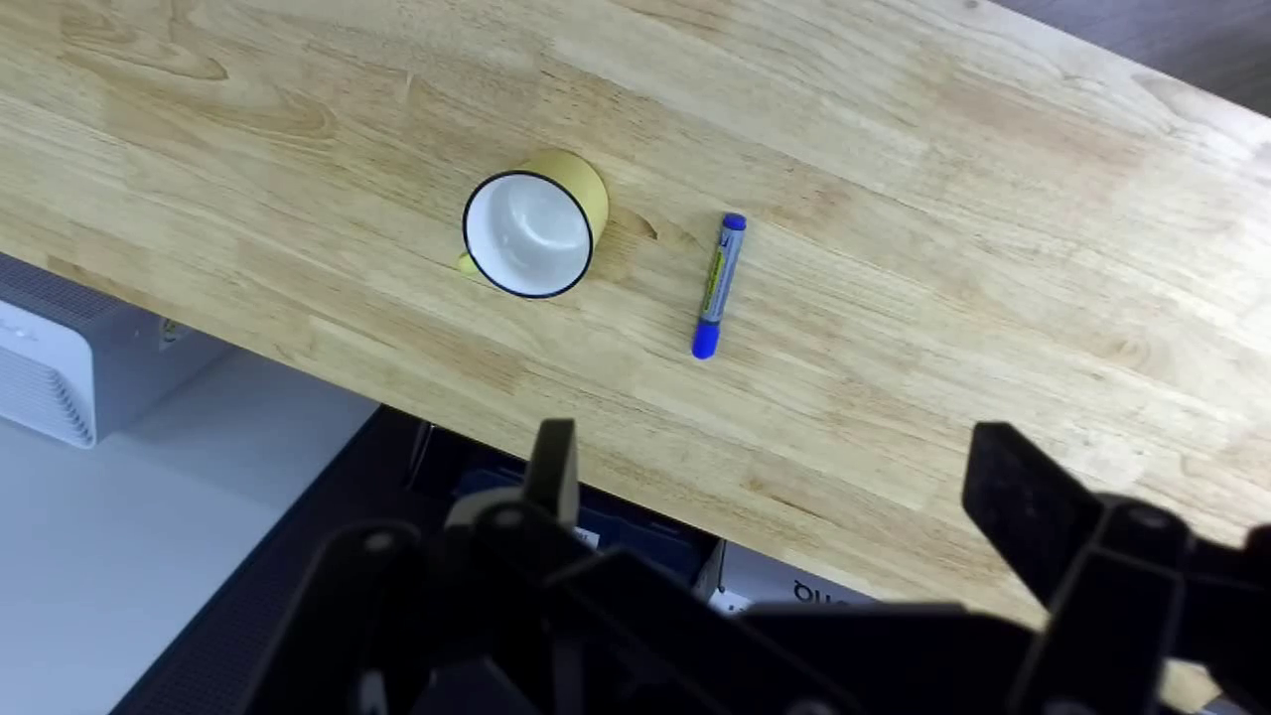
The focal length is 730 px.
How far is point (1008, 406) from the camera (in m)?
0.61
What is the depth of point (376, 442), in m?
1.40
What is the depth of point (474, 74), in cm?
55.7
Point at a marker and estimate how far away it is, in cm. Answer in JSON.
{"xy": [735, 221], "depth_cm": 56.4}
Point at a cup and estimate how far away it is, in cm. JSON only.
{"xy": [536, 212], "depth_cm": 59.6}
